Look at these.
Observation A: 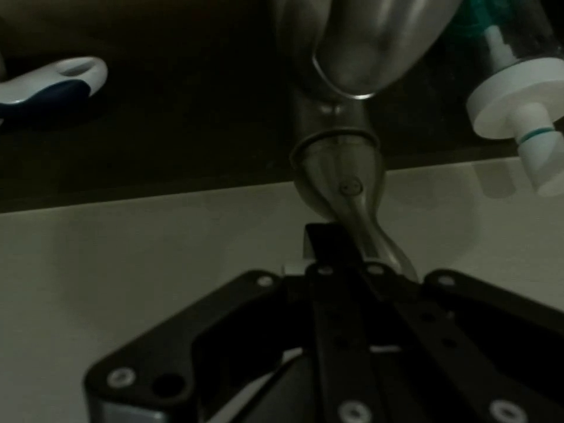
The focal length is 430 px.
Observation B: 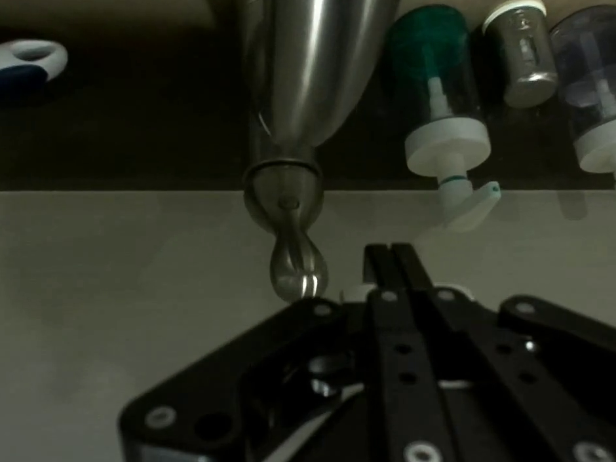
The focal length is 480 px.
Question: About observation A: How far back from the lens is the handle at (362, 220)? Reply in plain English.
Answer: 8.3 in from the camera.

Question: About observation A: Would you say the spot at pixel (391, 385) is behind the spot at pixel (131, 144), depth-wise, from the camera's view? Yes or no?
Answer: no

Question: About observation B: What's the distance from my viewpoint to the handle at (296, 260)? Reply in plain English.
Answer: Looks like 10.3 in.

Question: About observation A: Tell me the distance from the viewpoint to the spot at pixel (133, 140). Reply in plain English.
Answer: It's roughly 14.2 in from the lens.

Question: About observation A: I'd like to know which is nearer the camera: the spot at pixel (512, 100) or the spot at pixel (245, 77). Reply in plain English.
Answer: Should be the spot at pixel (512, 100).

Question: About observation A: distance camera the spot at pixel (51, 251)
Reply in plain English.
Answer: Approximately 13.3 in.

